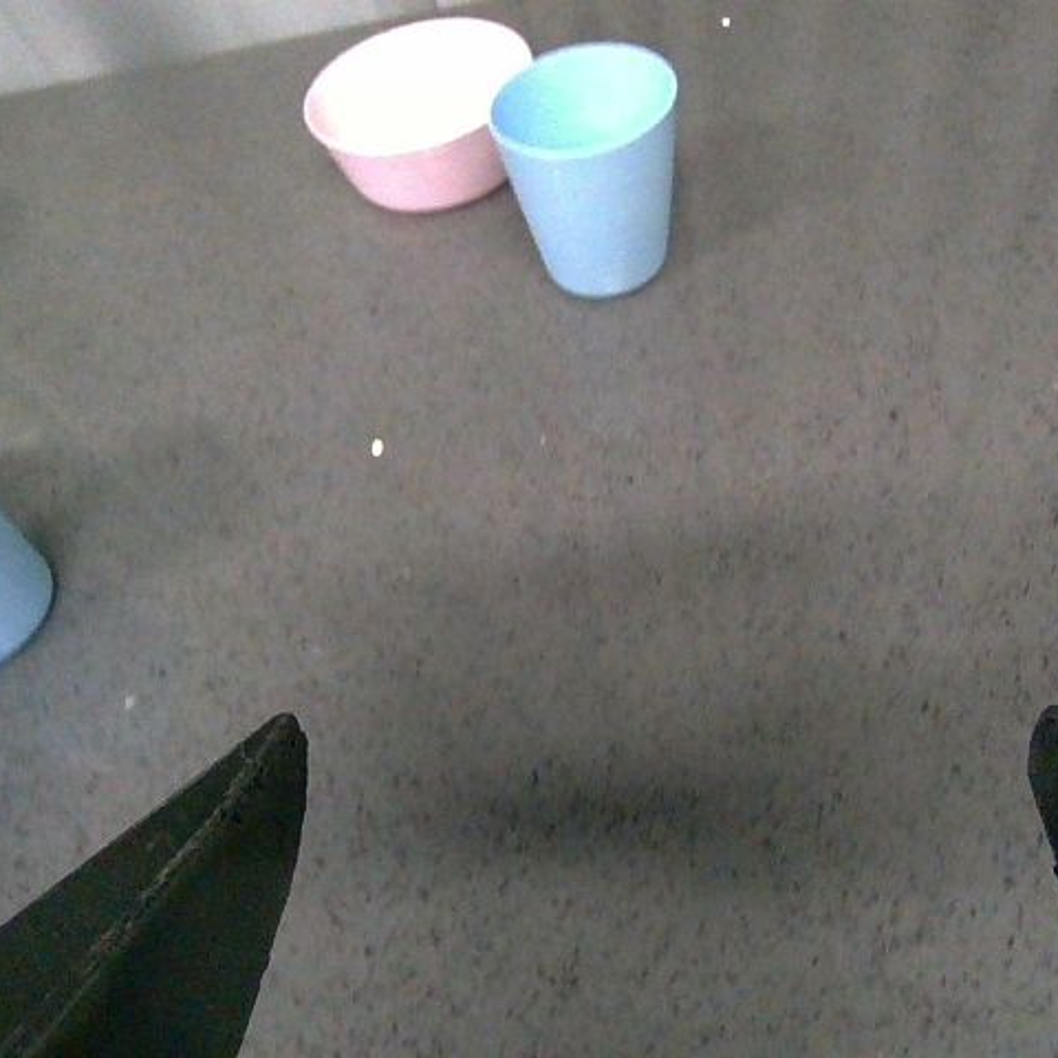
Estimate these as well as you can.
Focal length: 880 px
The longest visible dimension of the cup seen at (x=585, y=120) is 4 in.
